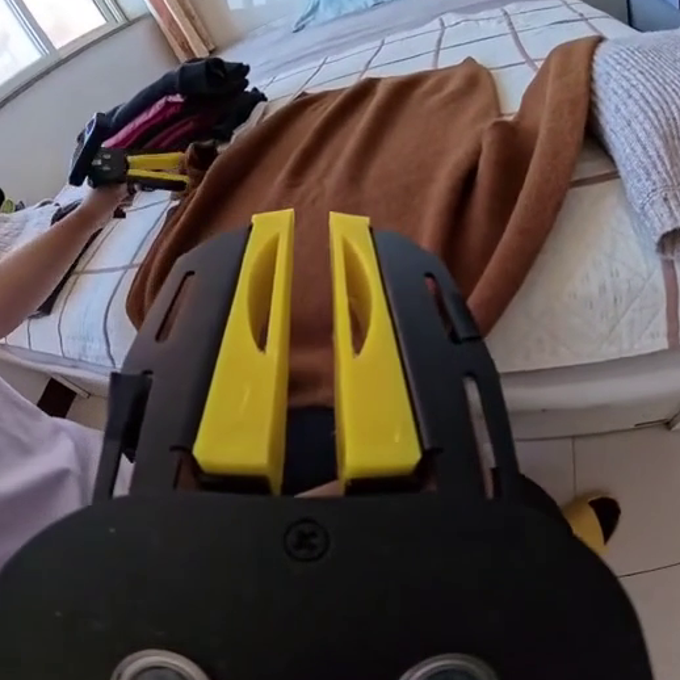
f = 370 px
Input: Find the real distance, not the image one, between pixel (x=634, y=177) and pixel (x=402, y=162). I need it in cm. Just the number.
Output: 28.7
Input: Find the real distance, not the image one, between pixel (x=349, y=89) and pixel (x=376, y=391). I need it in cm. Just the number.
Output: 71.9
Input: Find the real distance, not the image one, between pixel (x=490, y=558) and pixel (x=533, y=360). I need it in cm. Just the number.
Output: 30.8
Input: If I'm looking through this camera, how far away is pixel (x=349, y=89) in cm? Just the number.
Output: 60.0
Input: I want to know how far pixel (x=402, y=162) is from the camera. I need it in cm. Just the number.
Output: 44.0
